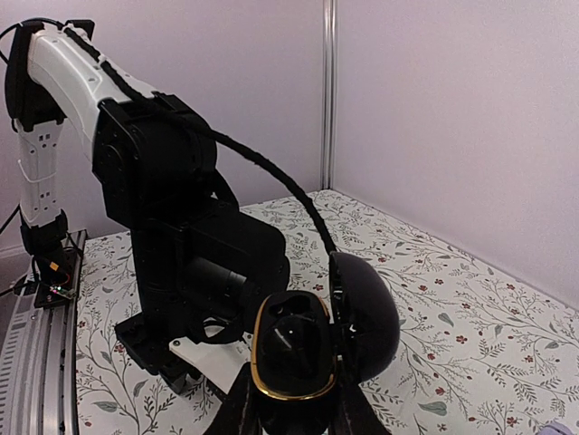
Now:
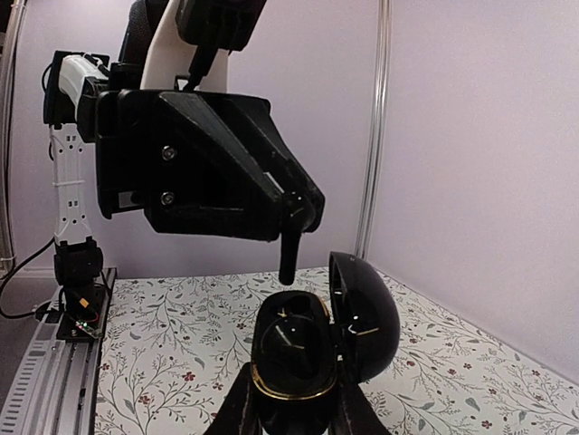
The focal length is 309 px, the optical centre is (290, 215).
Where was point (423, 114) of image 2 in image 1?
[375, 35]
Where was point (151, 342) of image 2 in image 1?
[123, 292]
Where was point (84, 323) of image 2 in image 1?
[58, 287]
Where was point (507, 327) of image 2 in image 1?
[478, 242]
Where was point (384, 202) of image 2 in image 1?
[344, 126]
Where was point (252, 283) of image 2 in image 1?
hidden
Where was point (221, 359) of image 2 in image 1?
hidden
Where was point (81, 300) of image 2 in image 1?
[51, 264]
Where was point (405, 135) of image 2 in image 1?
[358, 57]
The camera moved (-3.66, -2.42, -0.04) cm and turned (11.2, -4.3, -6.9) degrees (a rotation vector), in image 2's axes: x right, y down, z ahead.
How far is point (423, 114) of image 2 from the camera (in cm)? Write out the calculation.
In image 1: (375, 35)
Lens distortion: too large to triangulate
Estimated depth ≈ 74.3 cm
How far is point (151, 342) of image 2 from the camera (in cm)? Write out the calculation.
In image 1: (123, 292)
Lens distortion: too large to triangulate
Estimated depth ≈ 44.1 cm
